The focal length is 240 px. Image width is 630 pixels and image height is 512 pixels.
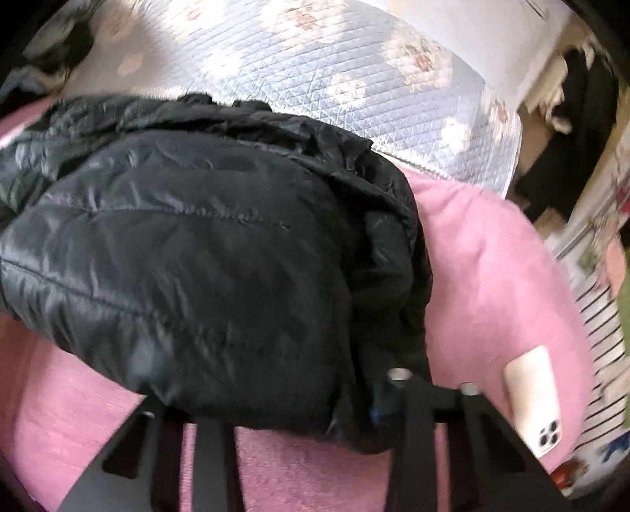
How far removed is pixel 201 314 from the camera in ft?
0.209

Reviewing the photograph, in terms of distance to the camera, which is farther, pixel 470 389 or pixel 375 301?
pixel 375 301

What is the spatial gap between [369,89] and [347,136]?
367mm

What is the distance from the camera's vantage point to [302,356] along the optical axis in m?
0.071

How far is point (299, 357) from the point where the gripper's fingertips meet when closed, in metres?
0.059

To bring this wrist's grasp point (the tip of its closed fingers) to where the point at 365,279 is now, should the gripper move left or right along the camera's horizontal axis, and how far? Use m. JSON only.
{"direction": "right", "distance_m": 0.027}

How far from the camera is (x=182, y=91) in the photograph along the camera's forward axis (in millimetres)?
392

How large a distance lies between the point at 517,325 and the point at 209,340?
0.324 m

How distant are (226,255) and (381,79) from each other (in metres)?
0.592

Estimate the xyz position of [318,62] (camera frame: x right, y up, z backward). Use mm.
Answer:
(9, 461, -409)

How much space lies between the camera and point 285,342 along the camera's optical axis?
2.76 inches

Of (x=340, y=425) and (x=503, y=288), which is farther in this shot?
(x=503, y=288)

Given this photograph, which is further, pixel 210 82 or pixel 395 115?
pixel 395 115

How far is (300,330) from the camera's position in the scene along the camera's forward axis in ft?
0.244

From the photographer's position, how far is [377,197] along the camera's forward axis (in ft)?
0.505

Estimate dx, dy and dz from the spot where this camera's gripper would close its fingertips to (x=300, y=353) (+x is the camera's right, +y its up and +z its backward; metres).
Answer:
(-0.006, 0.009, 0.058)

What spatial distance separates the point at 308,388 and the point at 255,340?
0.073 ft

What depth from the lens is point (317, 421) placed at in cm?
6.8

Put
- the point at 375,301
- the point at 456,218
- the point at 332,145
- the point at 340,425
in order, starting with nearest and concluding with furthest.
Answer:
the point at 340,425
the point at 375,301
the point at 332,145
the point at 456,218

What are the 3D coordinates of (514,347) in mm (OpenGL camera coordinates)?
(238, -97, -203)

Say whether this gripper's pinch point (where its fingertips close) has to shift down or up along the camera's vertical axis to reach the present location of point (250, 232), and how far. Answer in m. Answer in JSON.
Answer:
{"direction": "up", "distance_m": 0.048}

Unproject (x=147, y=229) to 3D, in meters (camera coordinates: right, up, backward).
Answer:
(-0.060, 0.013, -0.071)

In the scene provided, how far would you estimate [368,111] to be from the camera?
0.470m

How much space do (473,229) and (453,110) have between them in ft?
1.286

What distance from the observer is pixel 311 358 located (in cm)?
7.2

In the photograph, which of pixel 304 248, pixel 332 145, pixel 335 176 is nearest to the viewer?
pixel 304 248

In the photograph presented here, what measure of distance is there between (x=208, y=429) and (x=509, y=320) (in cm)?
31.3
